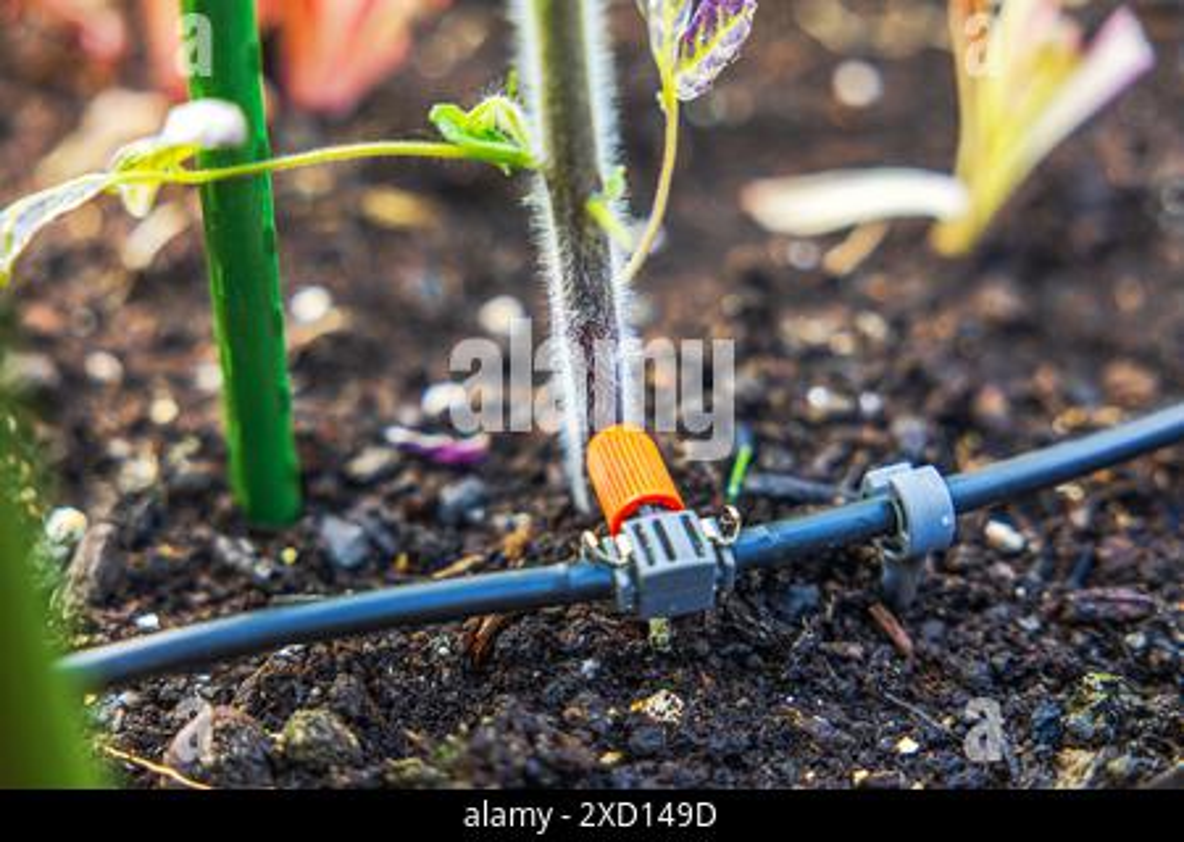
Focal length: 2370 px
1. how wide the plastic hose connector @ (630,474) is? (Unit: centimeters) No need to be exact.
1 centimeter
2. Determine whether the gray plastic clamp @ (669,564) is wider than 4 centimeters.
No
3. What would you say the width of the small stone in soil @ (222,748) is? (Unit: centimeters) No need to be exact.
1 centimeter
